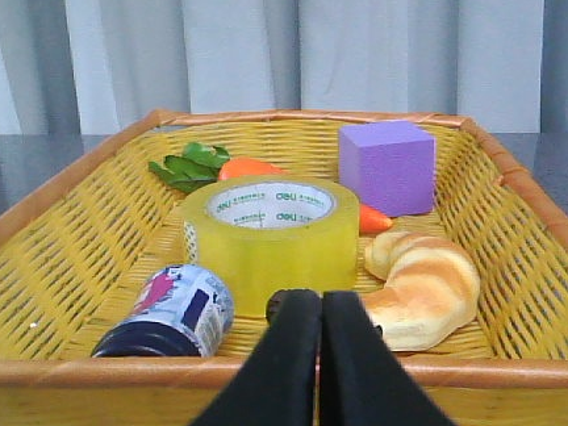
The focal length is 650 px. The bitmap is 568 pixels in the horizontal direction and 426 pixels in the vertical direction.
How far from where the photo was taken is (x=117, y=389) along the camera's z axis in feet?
0.69

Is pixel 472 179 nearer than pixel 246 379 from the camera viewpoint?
No

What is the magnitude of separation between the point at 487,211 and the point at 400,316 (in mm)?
136

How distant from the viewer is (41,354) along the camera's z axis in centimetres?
31.4

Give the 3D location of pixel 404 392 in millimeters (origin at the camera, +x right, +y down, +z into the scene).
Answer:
(15, 22, 80)

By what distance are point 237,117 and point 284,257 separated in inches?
9.30

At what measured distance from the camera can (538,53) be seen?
0.70m

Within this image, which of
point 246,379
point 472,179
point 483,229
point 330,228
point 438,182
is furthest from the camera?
point 438,182

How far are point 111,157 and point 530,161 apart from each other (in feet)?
1.33

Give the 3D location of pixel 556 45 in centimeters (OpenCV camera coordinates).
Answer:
(31.1, -19.1, 71.9)

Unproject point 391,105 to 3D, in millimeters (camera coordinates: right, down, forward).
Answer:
(123, -123, 734)

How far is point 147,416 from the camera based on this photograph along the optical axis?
0.723 feet

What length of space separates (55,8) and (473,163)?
0.52m

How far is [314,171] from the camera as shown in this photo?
0.56 meters

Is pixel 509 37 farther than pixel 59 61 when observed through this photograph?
No

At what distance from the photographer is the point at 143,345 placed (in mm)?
252

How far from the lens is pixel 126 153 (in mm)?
481

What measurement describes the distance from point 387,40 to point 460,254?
1.371 feet

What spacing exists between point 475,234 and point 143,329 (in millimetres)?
237

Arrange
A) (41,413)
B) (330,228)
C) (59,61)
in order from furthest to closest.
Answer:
(59,61) → (330,228) → (41,413)

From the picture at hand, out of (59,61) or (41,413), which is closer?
(41,413)

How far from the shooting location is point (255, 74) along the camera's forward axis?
730 mm

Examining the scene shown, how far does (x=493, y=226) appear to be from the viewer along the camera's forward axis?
39.5 centimetres
